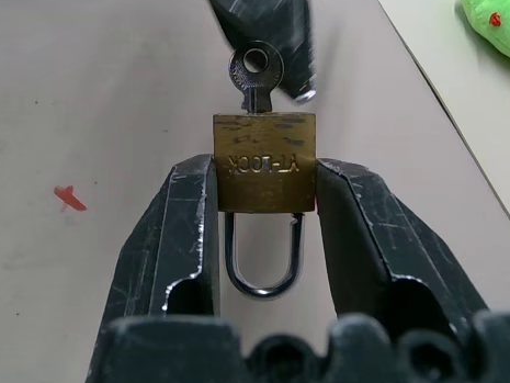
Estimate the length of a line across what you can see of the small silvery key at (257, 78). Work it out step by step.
Physical size ≈ 1.4 cm
Edges: (230, 78), (281, 78)
Apparent size = 281 − 230 = 51 px
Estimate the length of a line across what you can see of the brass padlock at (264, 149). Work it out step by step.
Physical size ≈ 2.5 cm
Edges: (264, 113), (266, 213)
Apparent size = √((266 − 264)² + (213 − 113)²) = 100 px
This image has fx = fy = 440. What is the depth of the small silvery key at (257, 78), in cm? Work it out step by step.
Distance = focal length × physical size ÷ apparent size = 440 × 1.4 ÷ 51 = 12.1 cm
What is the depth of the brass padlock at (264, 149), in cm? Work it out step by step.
Distance = focal length × physical size ÷ apparent size = 440 × 2.5 ÷ 100 = 11.0 cm
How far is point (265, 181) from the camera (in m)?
0.107
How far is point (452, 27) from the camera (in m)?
0.291
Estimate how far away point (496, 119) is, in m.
0.254
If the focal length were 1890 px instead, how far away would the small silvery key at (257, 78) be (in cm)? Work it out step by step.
Distance = focal length × physical size ÷ apparent size = 1890 × 1.4 ÷ 51 = 51.9 cm
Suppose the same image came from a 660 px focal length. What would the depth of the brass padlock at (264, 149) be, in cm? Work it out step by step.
Distance = focal length × physical size ÷ apparent size = 660 × 2.5 ÷ 100 = 16.5 cm
